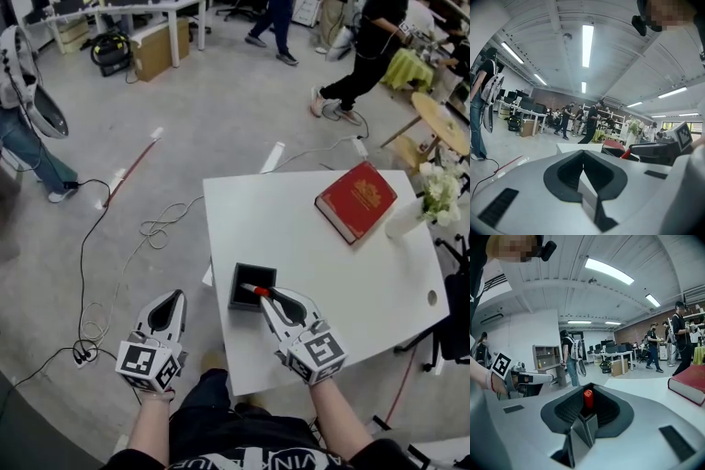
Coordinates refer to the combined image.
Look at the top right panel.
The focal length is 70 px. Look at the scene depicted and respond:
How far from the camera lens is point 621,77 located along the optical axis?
2158 mm

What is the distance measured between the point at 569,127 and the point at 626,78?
3973mm

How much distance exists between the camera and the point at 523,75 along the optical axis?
2.805 meters

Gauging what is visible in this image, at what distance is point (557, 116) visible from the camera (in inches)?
146.79

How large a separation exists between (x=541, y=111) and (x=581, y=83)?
2649 mm

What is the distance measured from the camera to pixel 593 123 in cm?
195.2

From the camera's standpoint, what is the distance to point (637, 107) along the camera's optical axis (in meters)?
4.388

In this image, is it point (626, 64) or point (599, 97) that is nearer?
point (626, 64)

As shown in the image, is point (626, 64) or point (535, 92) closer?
point (626, 64)

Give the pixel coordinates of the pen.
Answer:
(626, 152)

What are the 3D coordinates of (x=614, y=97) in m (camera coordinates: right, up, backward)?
(1.738, 1.308, -4.265)

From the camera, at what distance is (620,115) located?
184.75 inches

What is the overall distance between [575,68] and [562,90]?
239.5 cm

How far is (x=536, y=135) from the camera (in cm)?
196.8

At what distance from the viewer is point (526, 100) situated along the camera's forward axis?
186.1 centimetres

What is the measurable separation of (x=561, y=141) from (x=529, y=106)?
164.3 cm

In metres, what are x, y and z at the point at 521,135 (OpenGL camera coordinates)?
(-1.882, -0.517, -1.458)

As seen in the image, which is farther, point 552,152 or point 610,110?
point 610,110
